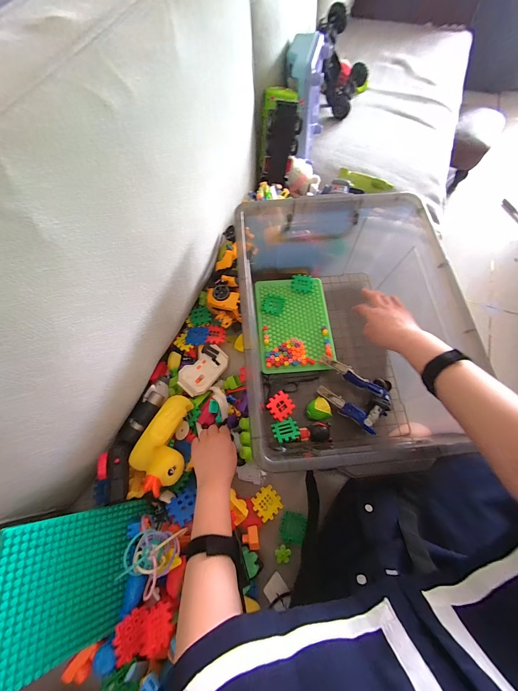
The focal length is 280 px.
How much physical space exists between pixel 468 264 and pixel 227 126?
1404mm

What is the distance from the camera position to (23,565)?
1.191 feet

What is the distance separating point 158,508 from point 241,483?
0.159 m

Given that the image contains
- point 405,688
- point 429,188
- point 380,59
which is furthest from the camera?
point 380,59

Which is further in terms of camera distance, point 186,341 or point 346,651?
point 186,341

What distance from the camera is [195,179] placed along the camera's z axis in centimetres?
48.5

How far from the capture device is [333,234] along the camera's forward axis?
0.668 metres

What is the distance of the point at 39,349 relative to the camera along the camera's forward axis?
0.307 m

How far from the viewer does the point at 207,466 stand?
0.459 metres

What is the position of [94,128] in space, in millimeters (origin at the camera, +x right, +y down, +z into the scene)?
(-185, -245, 311)

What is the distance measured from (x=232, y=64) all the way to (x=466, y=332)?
635mm

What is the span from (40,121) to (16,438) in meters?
0.333

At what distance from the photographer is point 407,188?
90.7cm

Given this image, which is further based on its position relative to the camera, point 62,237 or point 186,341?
point 186,341

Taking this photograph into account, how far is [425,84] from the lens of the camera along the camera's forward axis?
3.756 feet

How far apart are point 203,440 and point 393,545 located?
0.341m

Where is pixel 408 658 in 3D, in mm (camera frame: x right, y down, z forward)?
(117, 244, 216)

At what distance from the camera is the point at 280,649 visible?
0.230 metres

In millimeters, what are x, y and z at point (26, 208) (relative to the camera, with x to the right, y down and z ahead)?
(-228, -134, 271)

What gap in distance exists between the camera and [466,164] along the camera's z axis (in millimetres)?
1328

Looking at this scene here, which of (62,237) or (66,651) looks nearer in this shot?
(62,237)

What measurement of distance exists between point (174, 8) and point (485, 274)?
1540mm

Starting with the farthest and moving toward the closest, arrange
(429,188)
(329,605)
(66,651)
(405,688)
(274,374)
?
(429,188), (274,374), (66,651), (329,605), (405,688)
